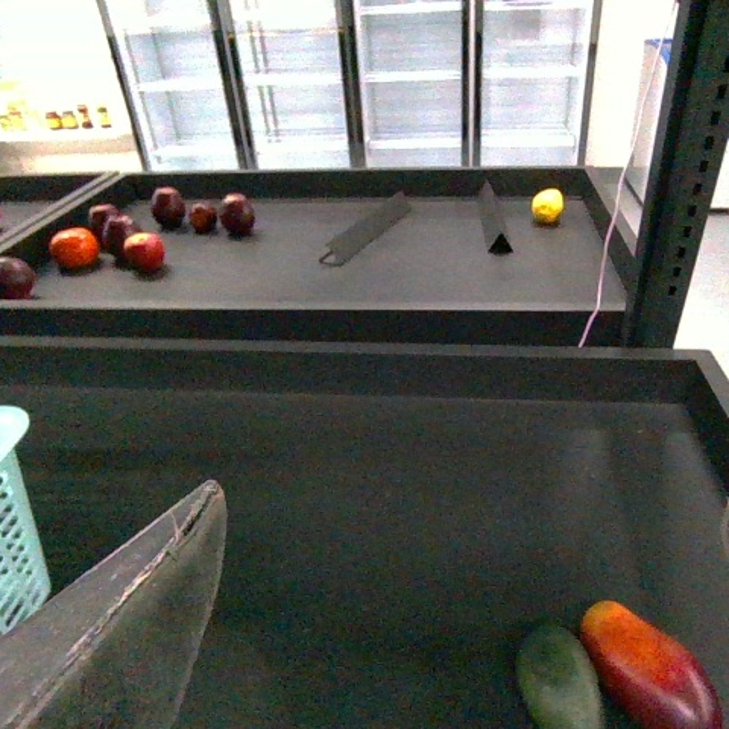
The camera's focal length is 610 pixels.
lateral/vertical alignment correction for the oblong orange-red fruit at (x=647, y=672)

Right by 15.9 cm and down by 35.1 cm.

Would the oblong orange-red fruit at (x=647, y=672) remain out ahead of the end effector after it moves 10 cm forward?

Yes.

